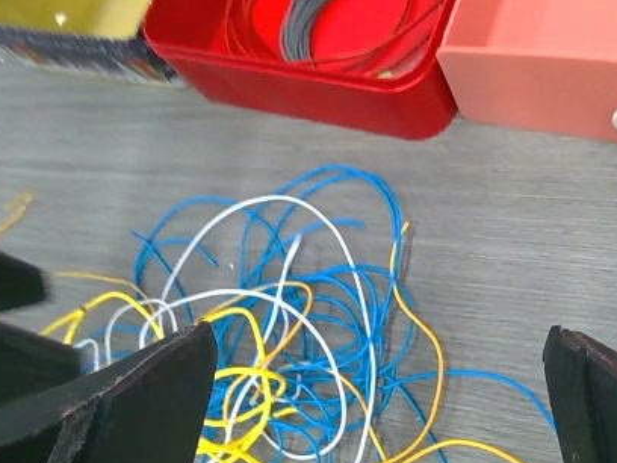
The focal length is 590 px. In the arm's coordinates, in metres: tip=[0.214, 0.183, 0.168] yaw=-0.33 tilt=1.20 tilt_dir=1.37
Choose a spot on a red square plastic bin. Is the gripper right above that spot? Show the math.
Red square plastic bin: pixel (410, 103)
Spot straight below the gripper: (488, 403)
Error right in the image ≈ -0.026 m
Error up in the image ≈ 0.146 m
Image right, in the arm's axes = (cos(yaw), sin(yaw)) = (cos(-0.33), sin(-0.33)) = (0.946, -0.324)
Image up, in the arm's axes = (-sin(yaw), cos(yaw)) = (0.324, 0.946)
Move = error right · image right + error up · image up = -0.026 · (0.946, -0.324) + 0.146 · (0.324, 0.946) = (0.023, 0.147) m
Target = tip + move = (0.214, 0.183) + (0.023, 0.147) = (0.237, 0.330) m
Length of the move = √(0.023² + 0.147²) = 0.149 m
Lined up (within 0.02 m)? 0.149 ≥ 0.02, so no
